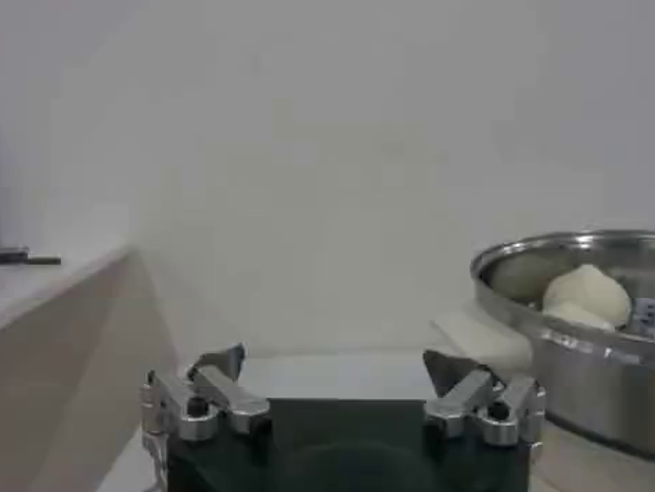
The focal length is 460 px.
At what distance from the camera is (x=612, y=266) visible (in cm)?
47.1

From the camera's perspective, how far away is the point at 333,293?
0.726 metres

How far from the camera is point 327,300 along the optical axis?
72.9 cm

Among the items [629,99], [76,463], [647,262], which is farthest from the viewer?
[76,463]

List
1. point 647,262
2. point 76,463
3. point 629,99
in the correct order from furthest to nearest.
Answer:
point 76,463 → point 629,99 → point 647,262

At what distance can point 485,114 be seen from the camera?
2.168 feet

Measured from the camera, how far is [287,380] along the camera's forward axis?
66.5 centimetres

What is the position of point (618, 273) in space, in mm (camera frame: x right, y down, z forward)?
(294, 28, 469)

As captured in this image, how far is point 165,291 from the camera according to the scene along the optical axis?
0.739 m

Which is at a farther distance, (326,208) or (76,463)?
(76,463)

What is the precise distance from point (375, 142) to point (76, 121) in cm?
46.3

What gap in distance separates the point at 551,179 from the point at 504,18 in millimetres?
235

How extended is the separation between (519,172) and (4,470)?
1042mm

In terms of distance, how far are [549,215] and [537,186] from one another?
0.154 feet

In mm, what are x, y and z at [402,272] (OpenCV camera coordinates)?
(115, 41, 715)

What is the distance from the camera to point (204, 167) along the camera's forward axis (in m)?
0.697

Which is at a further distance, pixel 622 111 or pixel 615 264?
pixel 622 111

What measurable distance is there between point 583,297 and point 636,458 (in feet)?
0.606

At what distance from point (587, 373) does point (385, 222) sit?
17.41 inches

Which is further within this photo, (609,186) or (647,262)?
(609,186)

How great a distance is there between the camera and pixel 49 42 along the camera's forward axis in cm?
67.2

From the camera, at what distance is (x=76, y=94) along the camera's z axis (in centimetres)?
68.4

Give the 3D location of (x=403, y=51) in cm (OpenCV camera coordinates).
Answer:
(10.8, -27.6, 65.0)
